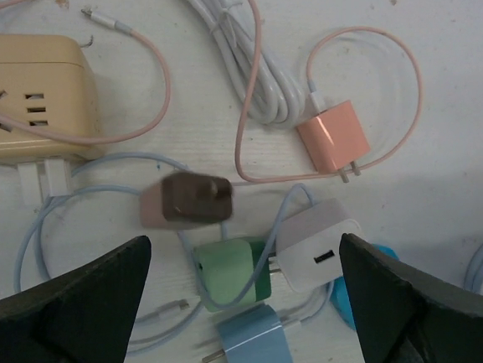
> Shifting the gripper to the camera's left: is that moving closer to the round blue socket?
No.
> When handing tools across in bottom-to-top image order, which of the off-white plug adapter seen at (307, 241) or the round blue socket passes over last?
The off-white plug adapter.
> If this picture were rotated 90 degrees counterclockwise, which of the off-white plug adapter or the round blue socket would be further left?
The off-white plug adapter.
